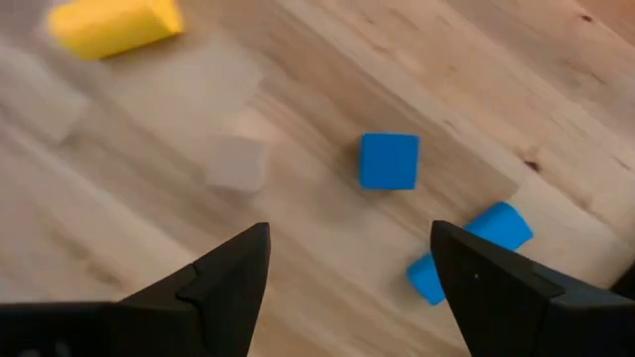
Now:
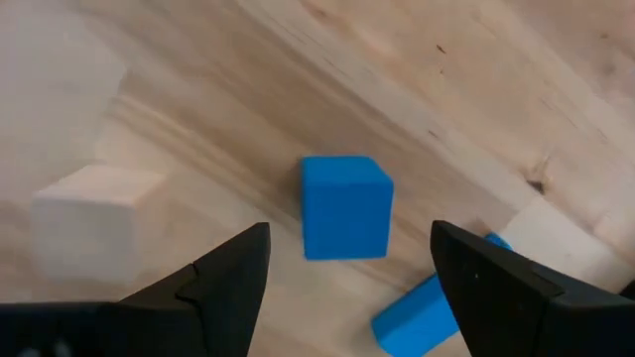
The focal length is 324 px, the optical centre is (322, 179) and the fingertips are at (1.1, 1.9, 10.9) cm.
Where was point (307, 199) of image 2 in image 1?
[364, 154]
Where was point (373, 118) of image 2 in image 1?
[410, 112]
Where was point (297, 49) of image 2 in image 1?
[364, 68]
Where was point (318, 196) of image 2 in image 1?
[372, 152]
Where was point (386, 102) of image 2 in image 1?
[417, 101]
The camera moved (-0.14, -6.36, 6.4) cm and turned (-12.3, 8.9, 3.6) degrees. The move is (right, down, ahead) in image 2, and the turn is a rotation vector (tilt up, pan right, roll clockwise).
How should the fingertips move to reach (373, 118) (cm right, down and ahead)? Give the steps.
In image 1: (410, 112)
Lens distortion: small
Without the rotation = (410, 112) rotated by (12.3, -8.9, -3.6) degrees = (355, 34)
Parallax in y = 34 - 118 = -84 px
Pixels from centre = 34 - 179 = -145 px
Depth = (focal length · move down - pixels from centre · move ahead) / parallax = (324 · (-6.36) - (-145) · 6.4) / (-84) = (-2060.64 - (-928)) / (-84) = -1132.64 / (-84) = 13.5 cm
Right of the camera = (x - centre x) · depth / focal length = (373 - 322) · 13.5 / 324 = 2.1 cm
Down from the camera = (y - centre y) · depth / focal length = (118 - 179) · 13.5 / 324 = -2.5 cm
Offset = (right, down, depth) - fingertips = (2.1, -2.5, 13.5) - (1.1, 1.9, 10.9) = (1.0, -4.4, 2.6) cm
If I closed now, would that point be between the fingertips? no
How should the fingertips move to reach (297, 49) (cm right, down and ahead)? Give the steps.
In image 1: (364, 68)
Lens distortion: small
Without the rotation = (364, 68) rotated by (12.3, -8.9, -3.6) degrees = (305, -17)
Parallax in y = -17 - 49 = -66 px
Pixels from centre = -17 - 179 = -196 px
Depth = (focal length · move down - pixels from centre · move ahead) / parallax = (324 · (-6.36) - (-196) · 6.4) / (-66) = (-2060.64 - (-1254.4)) / (-66) = -806.24 / (-66) = 12.2 cm
Right of the camera = (x - centre x) · depth / focal length = (297 - 322) · 12.2 / 324 = -0.9 cm
Down from the camera = (y - centre y) · depth / focal length = (49 - 179) · 12.2 / 324 = -4.9 cm
Offset = (right, down, depth) - fingertips = (-0.9, -4.9, 12.2) - (1.1, 1.9, 10.9) = (-2.0, -6.8, 1.3) cm
If I closed now, would that point be between the fingertips? no
